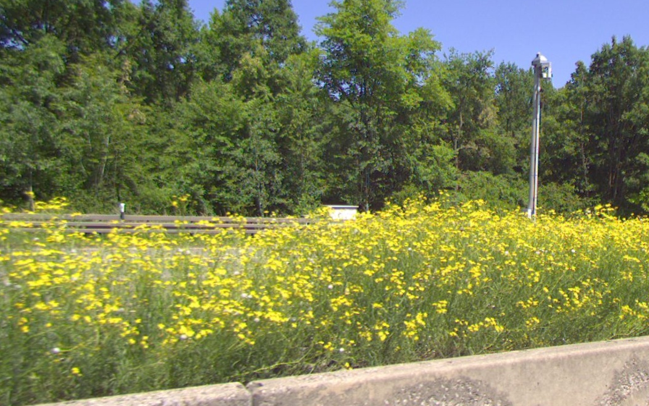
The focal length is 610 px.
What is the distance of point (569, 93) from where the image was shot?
38.4 metres

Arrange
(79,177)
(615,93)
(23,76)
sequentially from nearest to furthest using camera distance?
(79,177), (23,76), (615,93)

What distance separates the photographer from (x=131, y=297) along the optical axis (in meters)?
2.75

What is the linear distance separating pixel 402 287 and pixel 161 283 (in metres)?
1.07

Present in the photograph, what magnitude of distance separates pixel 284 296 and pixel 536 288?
1.54m

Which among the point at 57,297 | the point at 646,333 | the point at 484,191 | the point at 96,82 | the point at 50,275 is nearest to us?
the point at 50,275

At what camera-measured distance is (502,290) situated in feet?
10.2

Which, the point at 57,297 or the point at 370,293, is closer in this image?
the point at 57,297

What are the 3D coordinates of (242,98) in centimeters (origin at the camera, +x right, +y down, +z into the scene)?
(-446, -561, 3535)

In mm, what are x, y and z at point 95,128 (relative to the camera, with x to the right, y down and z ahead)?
(-9267, -2919, 26969)

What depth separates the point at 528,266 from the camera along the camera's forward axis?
3.21 m

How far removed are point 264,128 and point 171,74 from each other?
41.2 ft

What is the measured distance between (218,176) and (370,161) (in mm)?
8055

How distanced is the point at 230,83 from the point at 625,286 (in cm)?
3414

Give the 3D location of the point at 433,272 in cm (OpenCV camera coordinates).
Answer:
(53, 33, 291)

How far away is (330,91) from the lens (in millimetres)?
36587

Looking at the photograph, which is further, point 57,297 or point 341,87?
point 341,87

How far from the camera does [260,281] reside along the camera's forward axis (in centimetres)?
299

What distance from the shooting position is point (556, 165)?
130 feet

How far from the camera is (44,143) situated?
87.6ft

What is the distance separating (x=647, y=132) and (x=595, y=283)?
36.0 m

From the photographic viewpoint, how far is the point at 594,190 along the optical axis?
35.3 m

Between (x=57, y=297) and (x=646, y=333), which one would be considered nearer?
(x=57, y=297)
